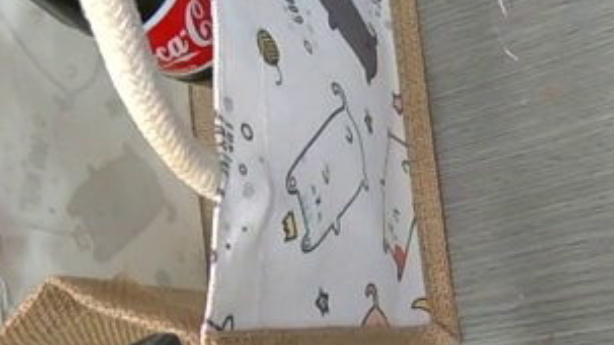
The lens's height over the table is 33.8 cm.
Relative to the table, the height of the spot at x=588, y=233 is 0.0 cm.
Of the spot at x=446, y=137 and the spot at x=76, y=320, the spot at x=76, y=320 is higher.
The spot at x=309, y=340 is 11.1 cm above the table.
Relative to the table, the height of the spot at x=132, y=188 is 4.9 cm.
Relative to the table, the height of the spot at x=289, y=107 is 12.4 cm.
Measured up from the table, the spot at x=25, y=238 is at 11.3 cm.
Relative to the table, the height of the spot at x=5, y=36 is 10.5 cm.
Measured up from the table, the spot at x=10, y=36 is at 10.3 cm.
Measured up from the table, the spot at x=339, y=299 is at 8.9 cm.
